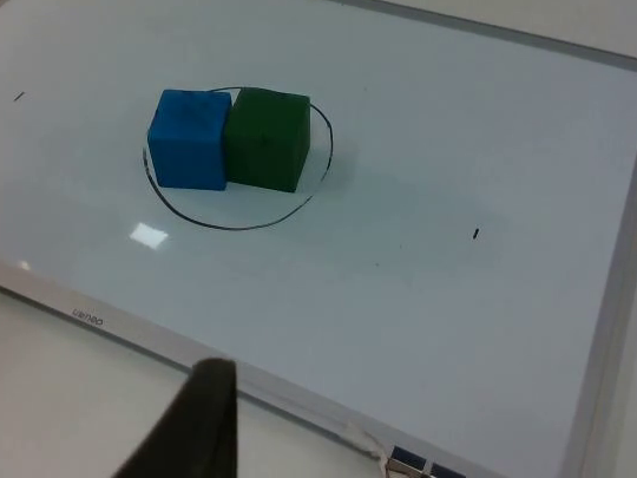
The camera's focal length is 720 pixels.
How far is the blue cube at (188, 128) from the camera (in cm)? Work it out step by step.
Physical span ≈ 6.7 cm
Endpoints: (185, 188), (191, 91)
Span in pixels = √((191 - 185)² + (188 - 91)²) = 97 px
Depth = focal length × physical span / span in pixels = 720 × 6.7 / 97 = 49.7 cm
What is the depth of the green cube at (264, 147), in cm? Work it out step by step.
Physical span ≈ 6.6 cm
Endpoints: (259, 186), (273, 90)
Span in pixels = √((273 - 259)² + (186 - 90)²) = 97 px
Depth = focal length × physical span / span in pixels = 720 × 6.6 / 97 = 49.0 cm
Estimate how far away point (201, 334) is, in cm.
43.1
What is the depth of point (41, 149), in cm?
54.6
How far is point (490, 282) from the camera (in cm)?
44.4
